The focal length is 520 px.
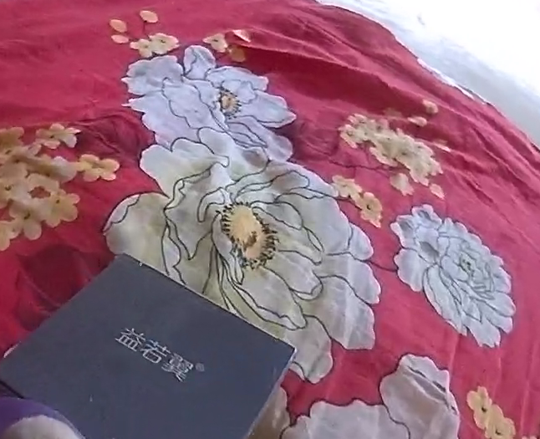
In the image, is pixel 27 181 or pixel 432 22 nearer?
pixel 27 181

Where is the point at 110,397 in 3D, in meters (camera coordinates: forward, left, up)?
(0.137, 0.045, -0.051)

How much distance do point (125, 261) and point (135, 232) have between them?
0.079 meters

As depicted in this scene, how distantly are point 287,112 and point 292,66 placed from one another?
0.073 metres

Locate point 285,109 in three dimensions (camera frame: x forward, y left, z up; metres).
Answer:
(0.412, -0.016, 0.088)

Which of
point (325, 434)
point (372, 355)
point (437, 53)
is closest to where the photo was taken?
point (325, 434)

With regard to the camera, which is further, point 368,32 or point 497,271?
point 368,32

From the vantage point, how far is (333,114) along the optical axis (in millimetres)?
425

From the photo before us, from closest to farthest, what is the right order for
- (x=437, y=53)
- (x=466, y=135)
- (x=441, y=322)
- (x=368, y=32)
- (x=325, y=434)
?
(x=325, y=434)
(x=441, y=322)
(x=466, y=135)
(x=368, y=32)
(x=437, y=53)

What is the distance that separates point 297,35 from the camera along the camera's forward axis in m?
0.507

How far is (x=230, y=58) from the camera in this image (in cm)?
44.5

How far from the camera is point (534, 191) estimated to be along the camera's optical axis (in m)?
0.470

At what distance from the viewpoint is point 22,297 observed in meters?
0.216

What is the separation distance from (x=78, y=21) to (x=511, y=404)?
0.430 metres

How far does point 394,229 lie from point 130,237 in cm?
17.8

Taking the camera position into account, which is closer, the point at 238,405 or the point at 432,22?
the point at 238,405

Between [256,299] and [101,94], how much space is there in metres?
0.191

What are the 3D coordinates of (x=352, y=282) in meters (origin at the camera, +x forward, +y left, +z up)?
(0.290, -0.047, -0.033)

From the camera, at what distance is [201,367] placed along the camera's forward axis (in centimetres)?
15.5

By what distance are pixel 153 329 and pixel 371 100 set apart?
13.95 inches

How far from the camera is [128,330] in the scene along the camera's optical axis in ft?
0.517

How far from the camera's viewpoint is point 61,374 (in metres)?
0.137

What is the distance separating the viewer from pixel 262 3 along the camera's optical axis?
53.0 centimetres
